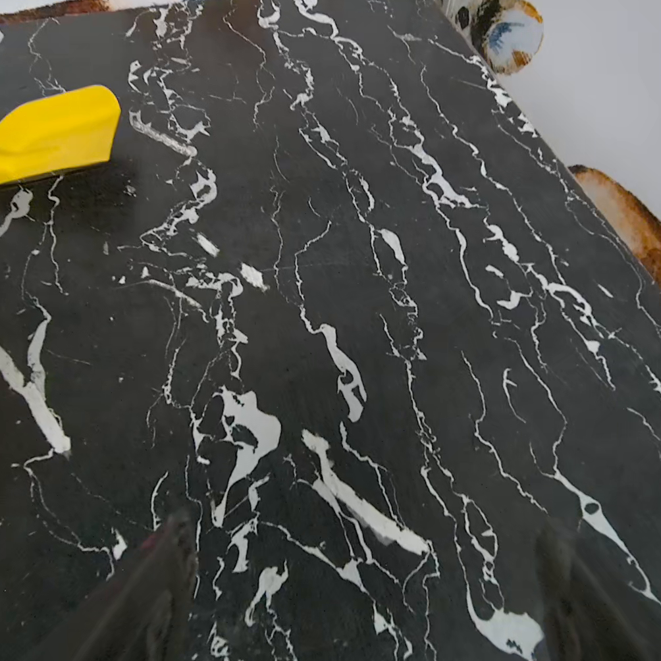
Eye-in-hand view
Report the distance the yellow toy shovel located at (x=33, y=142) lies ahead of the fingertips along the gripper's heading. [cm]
21.2 centimeters

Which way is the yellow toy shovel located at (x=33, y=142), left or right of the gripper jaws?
Left

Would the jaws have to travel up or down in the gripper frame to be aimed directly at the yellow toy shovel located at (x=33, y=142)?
Up

